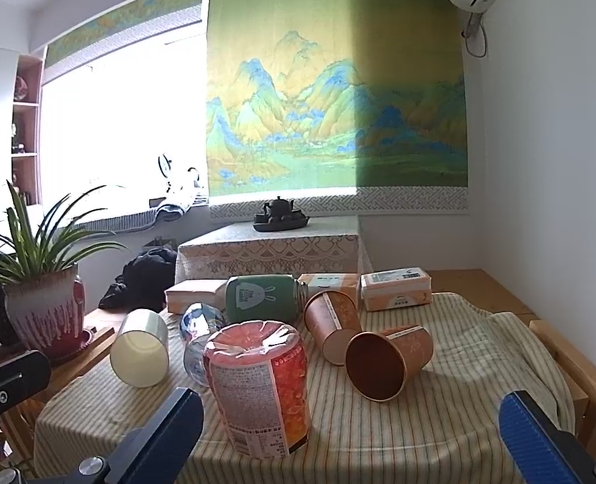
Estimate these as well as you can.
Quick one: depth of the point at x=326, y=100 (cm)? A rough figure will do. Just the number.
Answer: 186
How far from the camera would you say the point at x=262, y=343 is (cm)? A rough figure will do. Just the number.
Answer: 27
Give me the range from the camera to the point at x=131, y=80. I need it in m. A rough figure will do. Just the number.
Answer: 2.71
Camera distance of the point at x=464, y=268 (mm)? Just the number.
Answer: 1906
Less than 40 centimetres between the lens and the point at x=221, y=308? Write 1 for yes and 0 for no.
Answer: 0
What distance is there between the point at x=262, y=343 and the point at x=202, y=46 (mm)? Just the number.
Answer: 2201
